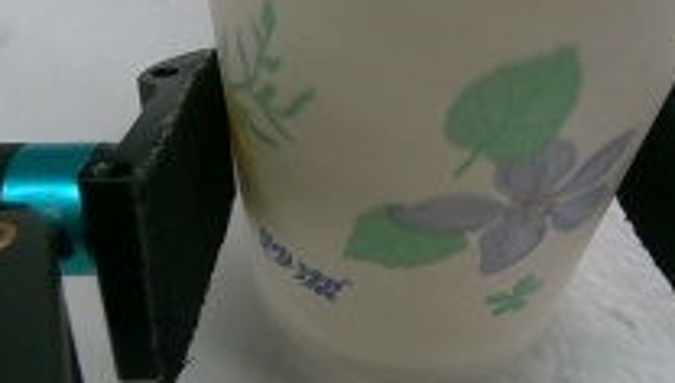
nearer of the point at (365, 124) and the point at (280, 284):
the point at (365, 124)
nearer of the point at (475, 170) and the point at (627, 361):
the point at (475, 170)
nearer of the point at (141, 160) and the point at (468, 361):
the point at (141, 160)
